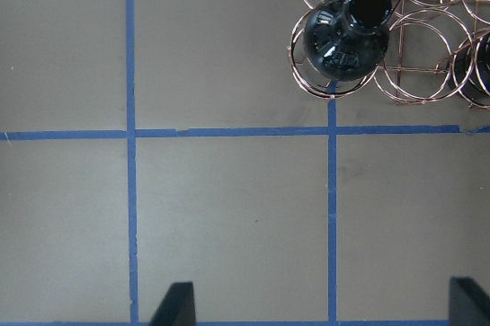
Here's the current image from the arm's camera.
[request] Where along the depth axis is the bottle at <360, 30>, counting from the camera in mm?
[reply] 251
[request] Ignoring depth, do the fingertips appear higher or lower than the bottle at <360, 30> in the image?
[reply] lower
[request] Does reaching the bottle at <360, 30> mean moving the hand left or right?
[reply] right
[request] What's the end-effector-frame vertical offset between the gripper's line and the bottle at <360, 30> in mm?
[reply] up 114
